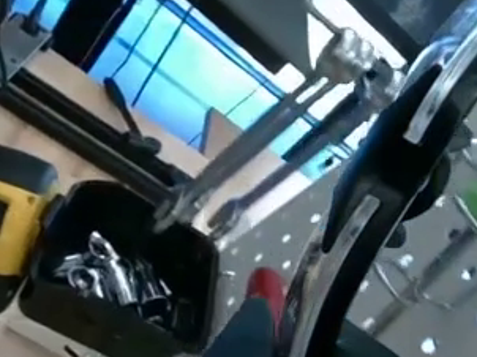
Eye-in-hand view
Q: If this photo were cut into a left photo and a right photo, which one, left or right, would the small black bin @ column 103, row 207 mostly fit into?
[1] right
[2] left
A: 2
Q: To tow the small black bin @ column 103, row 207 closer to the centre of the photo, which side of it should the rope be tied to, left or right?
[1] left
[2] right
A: 2
